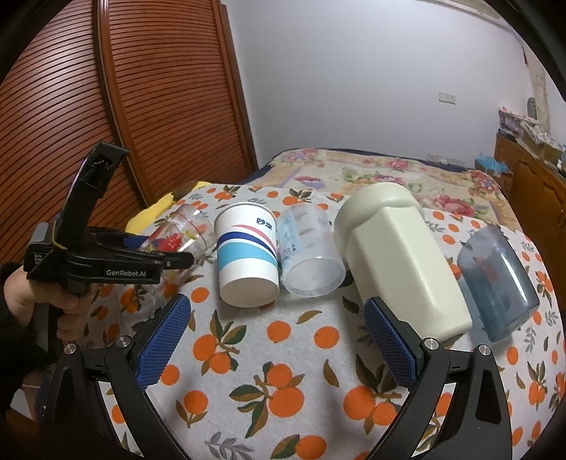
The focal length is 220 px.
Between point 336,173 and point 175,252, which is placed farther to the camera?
point 336,173

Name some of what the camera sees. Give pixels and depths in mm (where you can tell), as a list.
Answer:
- cloth (301,354): 154 mm
- glass cup (184,230)
- clear plastic cup (311,251)
- cream cup (400,258): 125 mm
- blue-grey cup (499,283)

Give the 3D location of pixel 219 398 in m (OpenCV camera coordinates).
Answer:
(-0.045, 0.127, 0.129)

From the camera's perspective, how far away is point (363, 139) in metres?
1.77

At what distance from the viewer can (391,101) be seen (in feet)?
4.71

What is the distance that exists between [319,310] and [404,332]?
115 mm

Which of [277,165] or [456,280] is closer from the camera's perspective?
[456,280]

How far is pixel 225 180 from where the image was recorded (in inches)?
43.58

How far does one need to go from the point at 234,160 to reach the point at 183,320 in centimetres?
116.1

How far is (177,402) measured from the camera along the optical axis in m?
0.12

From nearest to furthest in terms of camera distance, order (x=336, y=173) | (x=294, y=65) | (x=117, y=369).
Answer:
(x=117, y=369) < (x=336, y=173) < (x=294, y=65)

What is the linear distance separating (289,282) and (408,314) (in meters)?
0.10

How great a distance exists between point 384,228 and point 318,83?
2.01 m

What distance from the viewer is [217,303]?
20.5 cm

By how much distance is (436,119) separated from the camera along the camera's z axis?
132.6cm

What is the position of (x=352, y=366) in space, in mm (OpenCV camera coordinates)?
(58, 102, 139)

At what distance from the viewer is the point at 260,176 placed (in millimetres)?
1048

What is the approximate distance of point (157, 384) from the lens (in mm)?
136
